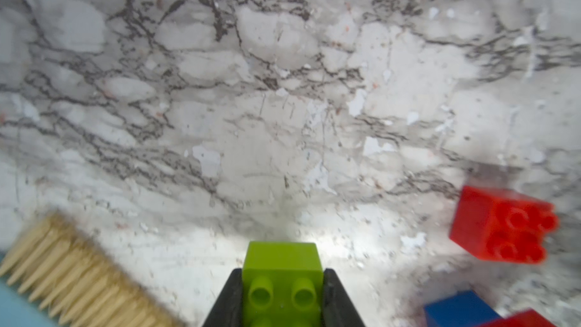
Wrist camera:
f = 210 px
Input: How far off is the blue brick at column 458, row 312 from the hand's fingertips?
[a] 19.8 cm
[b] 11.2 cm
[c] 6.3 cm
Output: [b] 11.2 cm
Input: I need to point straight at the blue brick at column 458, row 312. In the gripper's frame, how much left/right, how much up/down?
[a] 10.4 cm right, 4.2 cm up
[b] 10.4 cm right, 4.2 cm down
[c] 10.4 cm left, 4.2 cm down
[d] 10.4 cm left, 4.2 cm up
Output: [b] 10.4 cm right, 4.2 cm down
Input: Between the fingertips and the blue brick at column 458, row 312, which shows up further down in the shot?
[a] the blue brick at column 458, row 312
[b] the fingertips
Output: [a] the blue brick at column 458, row 312
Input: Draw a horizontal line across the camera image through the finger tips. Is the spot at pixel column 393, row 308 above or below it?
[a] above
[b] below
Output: [b] below
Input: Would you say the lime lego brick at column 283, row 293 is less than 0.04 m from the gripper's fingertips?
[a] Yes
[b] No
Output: [a] Yes
